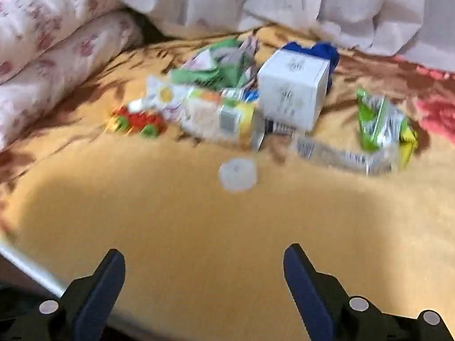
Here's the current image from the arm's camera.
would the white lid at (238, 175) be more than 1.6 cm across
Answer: yes
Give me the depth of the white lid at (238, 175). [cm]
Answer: 22.8 cm
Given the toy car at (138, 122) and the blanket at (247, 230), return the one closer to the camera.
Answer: the blanket
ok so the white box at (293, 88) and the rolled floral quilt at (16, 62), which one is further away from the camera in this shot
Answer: the rolled floral quilt
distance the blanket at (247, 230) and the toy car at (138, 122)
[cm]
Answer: 21.5 cm
